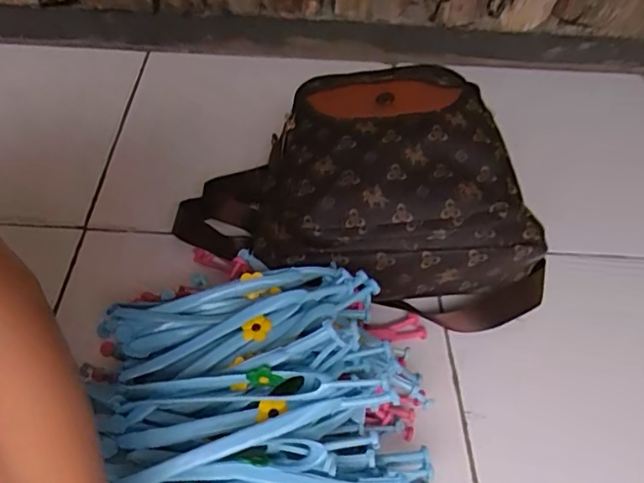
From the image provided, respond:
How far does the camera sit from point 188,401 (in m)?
0.388

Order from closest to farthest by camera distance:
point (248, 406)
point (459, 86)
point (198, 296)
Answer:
1. point (248, 406)
2. point (198, 296)
3. point (459, 86)

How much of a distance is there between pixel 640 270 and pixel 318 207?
38.0cm

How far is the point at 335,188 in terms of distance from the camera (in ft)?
1.691

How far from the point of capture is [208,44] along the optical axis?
86.4 centimetres

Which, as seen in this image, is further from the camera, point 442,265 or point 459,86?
point 459,86

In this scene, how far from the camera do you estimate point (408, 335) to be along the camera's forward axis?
0.569 meters

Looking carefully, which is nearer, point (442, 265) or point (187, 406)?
point (187, 406)

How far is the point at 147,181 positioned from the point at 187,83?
213 millimetres

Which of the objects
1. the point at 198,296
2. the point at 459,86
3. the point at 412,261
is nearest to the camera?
the point at 198,296

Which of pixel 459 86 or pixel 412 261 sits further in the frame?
pixel 459 86

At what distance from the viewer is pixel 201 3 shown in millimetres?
828

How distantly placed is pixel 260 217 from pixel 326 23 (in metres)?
0.387

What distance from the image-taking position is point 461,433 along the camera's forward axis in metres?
0.507

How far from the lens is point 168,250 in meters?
0.611

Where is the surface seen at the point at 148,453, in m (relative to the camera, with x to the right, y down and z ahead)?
(-0.118, 0.144, 0.373)

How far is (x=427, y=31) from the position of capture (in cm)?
88.3

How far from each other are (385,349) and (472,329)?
19.9cm

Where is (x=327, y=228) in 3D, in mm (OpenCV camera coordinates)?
(4, -12, 508)

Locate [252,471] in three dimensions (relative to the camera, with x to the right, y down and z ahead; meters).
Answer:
(-0.044, 0.145, 0.352)

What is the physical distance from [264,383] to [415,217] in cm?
20.5

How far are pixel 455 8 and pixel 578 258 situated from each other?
1.369 ft

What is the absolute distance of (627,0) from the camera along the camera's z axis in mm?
850
